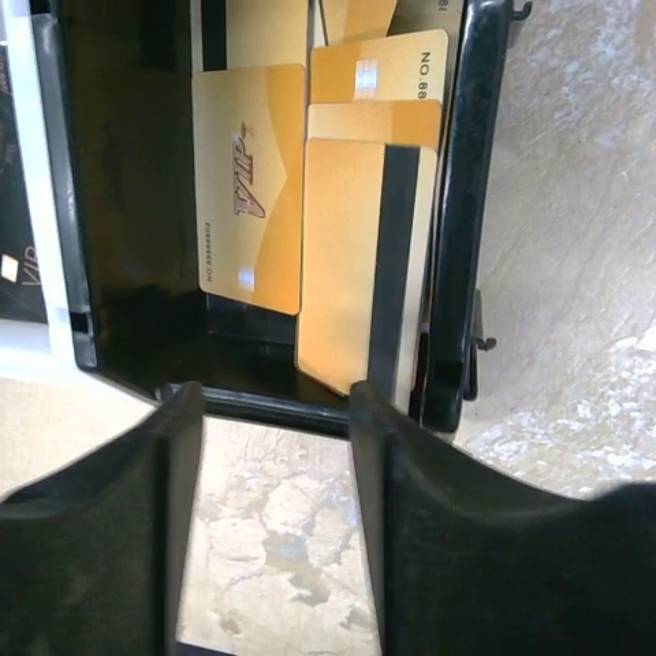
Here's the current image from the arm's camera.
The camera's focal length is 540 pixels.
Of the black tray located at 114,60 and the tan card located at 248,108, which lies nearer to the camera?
black tray

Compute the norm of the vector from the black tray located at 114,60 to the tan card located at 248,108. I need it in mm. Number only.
48

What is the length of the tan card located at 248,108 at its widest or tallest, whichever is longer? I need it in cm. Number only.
8.4

